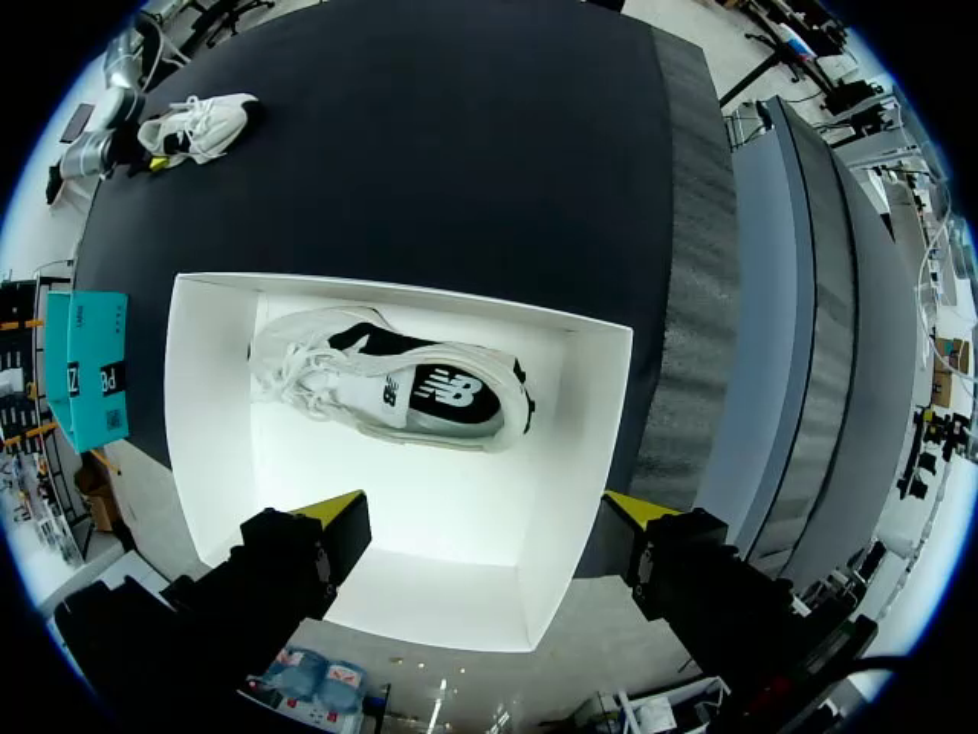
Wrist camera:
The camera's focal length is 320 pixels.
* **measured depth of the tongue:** 10 inches
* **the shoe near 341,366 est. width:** 3 inches
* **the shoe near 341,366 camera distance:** 10 inches
